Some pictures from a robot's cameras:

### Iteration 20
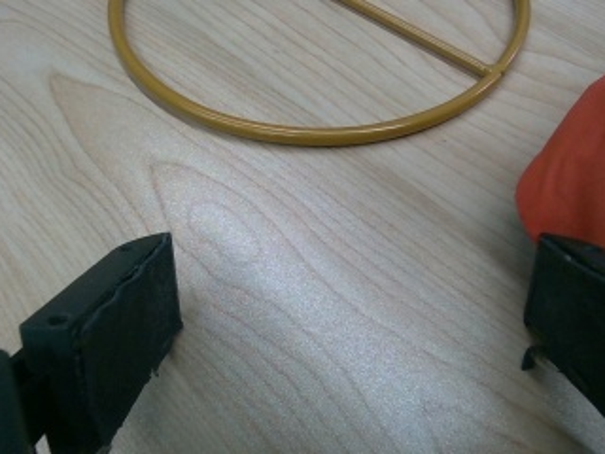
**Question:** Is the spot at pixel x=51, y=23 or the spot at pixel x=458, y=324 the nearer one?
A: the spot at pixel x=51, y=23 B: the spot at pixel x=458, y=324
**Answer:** B

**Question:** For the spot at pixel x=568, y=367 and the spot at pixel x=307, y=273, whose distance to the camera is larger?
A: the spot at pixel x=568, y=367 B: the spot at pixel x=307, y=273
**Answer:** B

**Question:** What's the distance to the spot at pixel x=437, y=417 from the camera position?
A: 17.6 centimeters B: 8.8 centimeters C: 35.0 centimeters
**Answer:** B


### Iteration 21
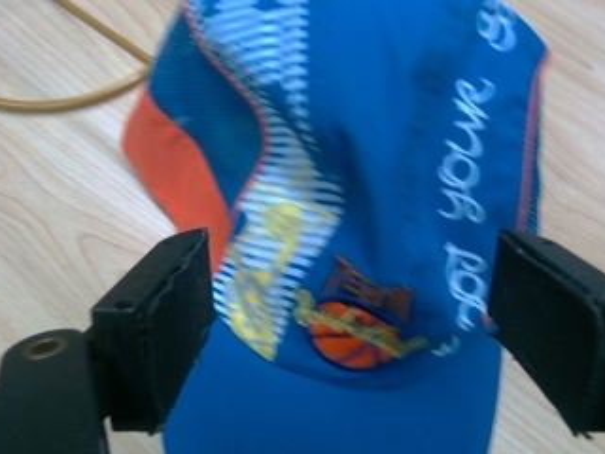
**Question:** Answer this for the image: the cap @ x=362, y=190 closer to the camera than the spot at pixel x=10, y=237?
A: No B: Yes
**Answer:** B

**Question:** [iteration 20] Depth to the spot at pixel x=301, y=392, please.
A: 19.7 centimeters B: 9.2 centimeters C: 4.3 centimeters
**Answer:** B


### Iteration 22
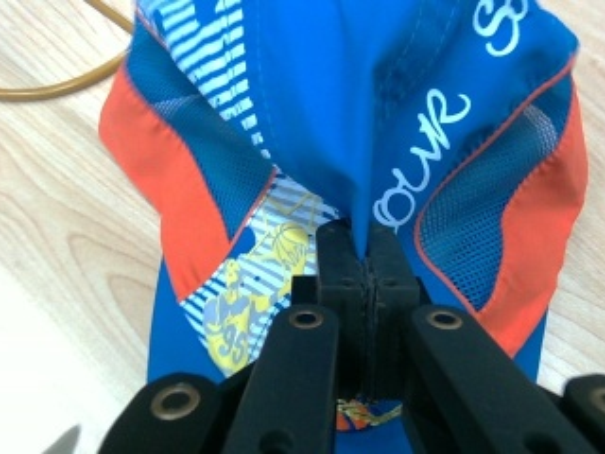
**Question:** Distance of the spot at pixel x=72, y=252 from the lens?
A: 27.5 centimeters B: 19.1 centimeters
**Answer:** B

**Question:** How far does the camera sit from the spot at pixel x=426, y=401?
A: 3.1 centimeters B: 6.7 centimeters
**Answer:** B

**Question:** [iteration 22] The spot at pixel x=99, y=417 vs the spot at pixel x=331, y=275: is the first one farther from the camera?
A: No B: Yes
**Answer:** B

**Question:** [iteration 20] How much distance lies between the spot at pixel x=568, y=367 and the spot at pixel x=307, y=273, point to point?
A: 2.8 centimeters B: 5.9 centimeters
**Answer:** B


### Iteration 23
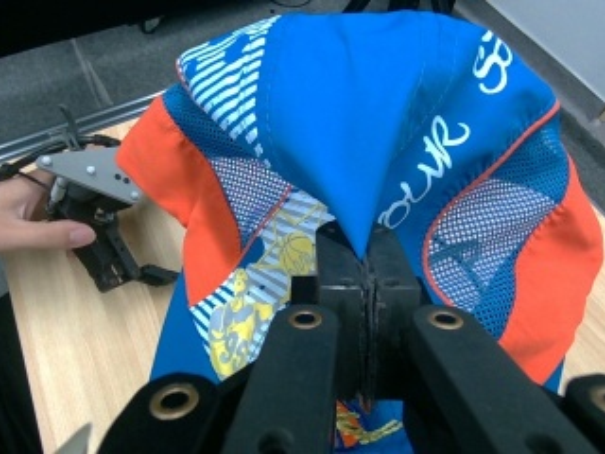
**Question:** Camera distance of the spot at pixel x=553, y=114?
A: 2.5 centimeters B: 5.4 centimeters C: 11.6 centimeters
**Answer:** C

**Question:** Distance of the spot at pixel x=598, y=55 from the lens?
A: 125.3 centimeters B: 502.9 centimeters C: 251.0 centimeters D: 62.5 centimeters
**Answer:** A

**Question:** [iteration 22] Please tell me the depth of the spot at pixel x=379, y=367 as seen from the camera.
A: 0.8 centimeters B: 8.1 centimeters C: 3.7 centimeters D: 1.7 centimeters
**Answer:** B

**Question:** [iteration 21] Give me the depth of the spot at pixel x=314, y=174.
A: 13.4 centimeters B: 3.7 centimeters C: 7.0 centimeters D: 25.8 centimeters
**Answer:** A

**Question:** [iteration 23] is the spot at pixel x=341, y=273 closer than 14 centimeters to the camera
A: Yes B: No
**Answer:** A

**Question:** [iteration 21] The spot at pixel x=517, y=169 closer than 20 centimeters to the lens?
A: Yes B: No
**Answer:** A

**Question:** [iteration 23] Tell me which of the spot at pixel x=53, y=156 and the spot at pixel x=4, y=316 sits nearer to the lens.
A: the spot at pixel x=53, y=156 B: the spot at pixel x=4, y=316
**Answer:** A

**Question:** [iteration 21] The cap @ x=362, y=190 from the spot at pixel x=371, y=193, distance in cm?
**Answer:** 0.3 centimeters

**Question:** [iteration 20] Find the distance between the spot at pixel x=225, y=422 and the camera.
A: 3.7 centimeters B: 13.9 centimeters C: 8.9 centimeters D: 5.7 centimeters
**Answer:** C

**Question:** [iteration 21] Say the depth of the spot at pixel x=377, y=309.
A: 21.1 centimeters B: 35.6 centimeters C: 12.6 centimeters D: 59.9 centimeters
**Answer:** C

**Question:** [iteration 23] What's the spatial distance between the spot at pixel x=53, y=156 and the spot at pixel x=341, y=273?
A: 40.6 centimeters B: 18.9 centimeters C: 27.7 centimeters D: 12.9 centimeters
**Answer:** C

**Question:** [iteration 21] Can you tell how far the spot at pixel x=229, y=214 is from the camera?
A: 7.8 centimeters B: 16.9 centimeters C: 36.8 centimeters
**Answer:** B

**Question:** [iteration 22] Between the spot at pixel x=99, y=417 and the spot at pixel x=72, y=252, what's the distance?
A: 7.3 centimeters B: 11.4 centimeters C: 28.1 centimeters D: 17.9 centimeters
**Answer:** A

